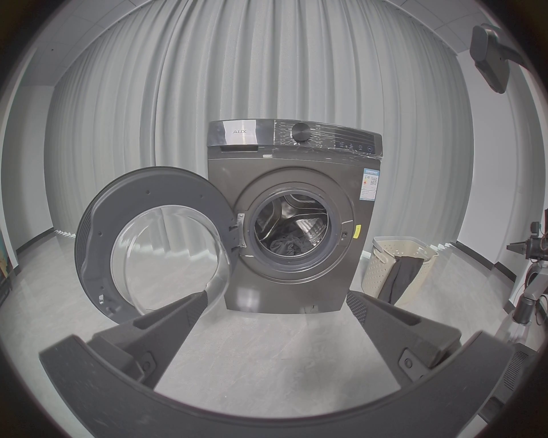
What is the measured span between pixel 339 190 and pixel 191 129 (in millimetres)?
1026

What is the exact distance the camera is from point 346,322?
0.61 metres

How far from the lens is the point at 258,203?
19.64 inches

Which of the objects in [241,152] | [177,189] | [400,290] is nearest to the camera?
[177,189]

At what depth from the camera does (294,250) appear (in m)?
0.74

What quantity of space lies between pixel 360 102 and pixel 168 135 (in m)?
1.41

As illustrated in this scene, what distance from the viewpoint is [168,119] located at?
79.7 centimetres

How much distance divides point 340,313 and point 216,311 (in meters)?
0.66

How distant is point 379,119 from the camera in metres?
0.82

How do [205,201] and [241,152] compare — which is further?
[241,152]

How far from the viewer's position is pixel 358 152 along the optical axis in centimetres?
41.6

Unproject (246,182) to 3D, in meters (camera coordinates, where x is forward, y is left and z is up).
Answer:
(0.470, 0.090, 0.114)

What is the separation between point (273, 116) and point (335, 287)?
1.06m

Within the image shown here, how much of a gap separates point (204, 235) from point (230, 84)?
100.2 cm

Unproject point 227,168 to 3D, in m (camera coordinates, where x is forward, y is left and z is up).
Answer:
(0.454, 0.149, 0.161)

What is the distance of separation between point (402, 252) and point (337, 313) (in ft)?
2.01

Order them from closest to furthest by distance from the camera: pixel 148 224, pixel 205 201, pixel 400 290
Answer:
pixel 148 224 → pixel 205 201 → pixel 400 290

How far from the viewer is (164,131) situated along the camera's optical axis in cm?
82.6

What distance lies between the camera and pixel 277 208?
794 millimetres

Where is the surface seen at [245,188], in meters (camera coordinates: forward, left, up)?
(0.481, 0.094, 0.098)

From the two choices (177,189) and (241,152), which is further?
(241,152)

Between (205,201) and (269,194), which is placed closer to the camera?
(205,201)

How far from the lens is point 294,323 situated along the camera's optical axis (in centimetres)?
63.1
